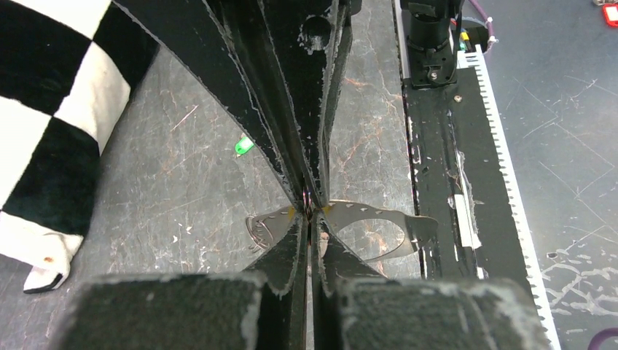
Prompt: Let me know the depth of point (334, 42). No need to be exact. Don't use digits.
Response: eighty-one millimetres

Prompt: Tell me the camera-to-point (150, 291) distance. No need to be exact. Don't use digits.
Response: thirty-two millimetres

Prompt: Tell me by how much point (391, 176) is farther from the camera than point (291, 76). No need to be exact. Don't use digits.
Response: three hundred sixty-one millimetres

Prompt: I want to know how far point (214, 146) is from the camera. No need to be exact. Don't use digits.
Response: five hundred thirty-six millimetres

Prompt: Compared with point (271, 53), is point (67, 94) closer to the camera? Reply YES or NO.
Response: NO

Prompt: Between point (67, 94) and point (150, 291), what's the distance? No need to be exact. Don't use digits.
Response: five hundred seventy-five millimetres

